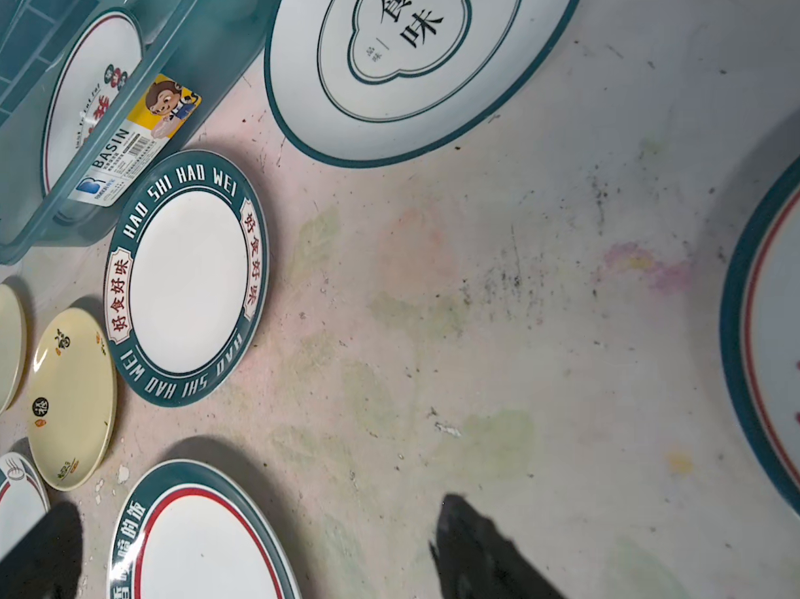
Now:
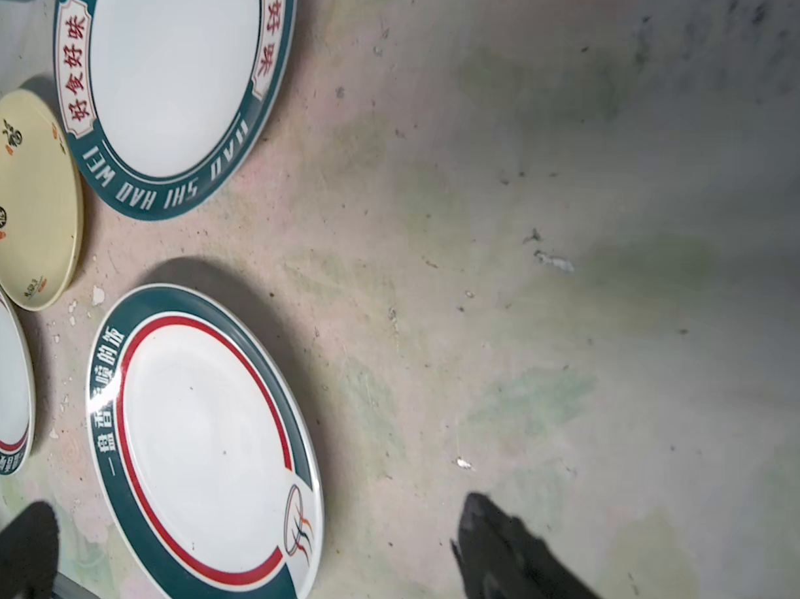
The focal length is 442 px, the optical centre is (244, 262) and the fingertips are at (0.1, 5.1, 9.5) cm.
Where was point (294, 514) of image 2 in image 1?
out of view
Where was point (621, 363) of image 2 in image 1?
[502, 502]
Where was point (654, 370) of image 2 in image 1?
[522, 506]
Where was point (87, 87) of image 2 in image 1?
[126, 307]
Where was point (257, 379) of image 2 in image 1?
[256, 541]
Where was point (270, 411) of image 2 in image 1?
[268, 570]
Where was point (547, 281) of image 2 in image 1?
[447, 444]
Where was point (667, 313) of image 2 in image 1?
[519, 463]
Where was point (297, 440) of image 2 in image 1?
[290, 595]
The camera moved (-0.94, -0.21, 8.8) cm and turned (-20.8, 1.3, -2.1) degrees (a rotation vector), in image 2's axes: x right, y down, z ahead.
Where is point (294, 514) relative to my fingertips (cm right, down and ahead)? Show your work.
In image 1: out of view, so can't triangulate
Depth by eye ≈ 21.4 cm
Right of the camera ≈ 2.4 cm
Down from the camera ≈ 11.3 cm
Offset = (right, down, depth) - fingertips = (2.4, 11.3, 21.4) - (0.1, 5.1, 9.5) = (2.3, 6.2, 11.9) cm
Between the fingers? no
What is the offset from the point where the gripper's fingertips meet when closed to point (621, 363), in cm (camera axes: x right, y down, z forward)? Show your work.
In image 1: (502, 502)
Lens distortion: small
Without the rotation = (502, 502) rotated by (20.8, -1.3, 2.1) degrees = (455, 328)
Disparity in x = 455 - 621 = -166 px
Pixels from centre = 455 - 244 = 211 px
Depth = (focal length · move right - pixels from centre · move ahead) / disparity = (442 · (-0.94) - 211 · 8.8) / (-166) = (-415.48 - 1856.8) / (-166) = -2272.28 / (-166) = 13.7 cm
Right of the camera ≈ 11.7 cm
Down from the camera ≈ 2.9 cm
Offset = (right, down, depth) - fingertips = (11.7, 2.9, 13.7) - (0.1, 5.1, 9.5) = (11.6, -2.2, 4.2) cm
Between the fingers? no
